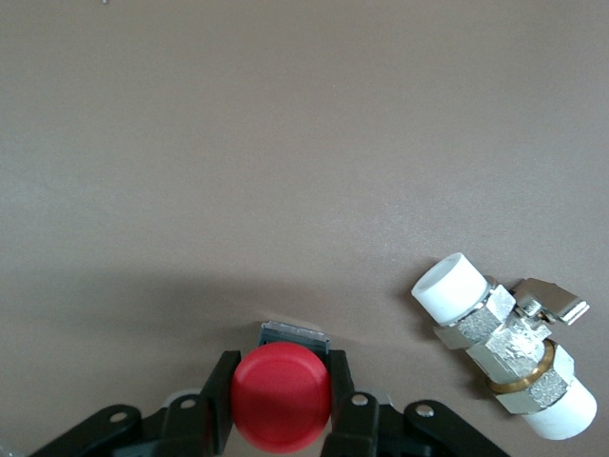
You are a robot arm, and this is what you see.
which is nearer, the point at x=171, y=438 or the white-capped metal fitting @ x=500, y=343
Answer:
the point at x=171, y=438
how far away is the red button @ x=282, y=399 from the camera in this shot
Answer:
approx. 0.130 m
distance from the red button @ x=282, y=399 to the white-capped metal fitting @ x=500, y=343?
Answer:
approx. 0.108 m
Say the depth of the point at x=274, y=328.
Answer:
approx. 0.186 m
